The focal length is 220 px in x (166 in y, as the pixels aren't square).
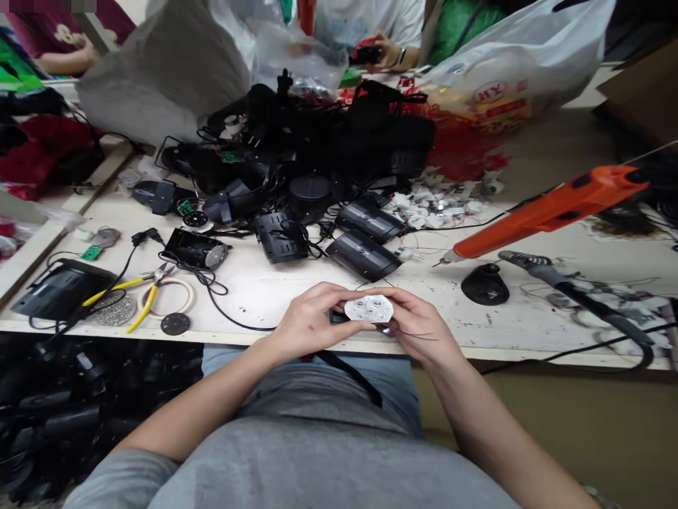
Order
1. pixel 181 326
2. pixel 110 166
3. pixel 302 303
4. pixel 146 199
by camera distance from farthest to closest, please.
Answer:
pixel 110 166 → pixel 146 199 → pixel 181 326 → pixel 302 303

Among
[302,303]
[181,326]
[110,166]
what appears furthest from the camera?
[110,166]

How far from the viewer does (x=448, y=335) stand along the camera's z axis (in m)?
0.29

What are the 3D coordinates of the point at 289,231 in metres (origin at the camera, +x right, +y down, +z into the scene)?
(-0.080, -0.049, 0.345)

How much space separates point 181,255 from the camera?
0.37m

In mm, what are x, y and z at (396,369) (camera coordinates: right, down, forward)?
(108, 306, 479)

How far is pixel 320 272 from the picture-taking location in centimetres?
41.2

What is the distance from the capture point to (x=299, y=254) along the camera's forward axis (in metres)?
0.36

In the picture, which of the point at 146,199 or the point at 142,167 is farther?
the point at 142,167

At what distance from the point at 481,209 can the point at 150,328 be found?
678 mm

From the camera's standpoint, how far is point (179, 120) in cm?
40.6

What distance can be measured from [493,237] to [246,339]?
0.38 m

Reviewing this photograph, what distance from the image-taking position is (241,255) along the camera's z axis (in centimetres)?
39.8

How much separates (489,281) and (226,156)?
0.53m

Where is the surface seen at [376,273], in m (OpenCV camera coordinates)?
(0.054, 0.040, 0.366)

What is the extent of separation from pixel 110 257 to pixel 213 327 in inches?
11.41

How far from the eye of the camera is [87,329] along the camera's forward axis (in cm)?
27.4

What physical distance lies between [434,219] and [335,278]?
0.824ft

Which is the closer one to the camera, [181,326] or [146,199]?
[181,326]

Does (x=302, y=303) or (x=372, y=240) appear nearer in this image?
(x=302, y=303)

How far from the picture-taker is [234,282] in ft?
1.20

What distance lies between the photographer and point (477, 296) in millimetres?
440

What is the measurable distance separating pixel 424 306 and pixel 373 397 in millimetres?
222
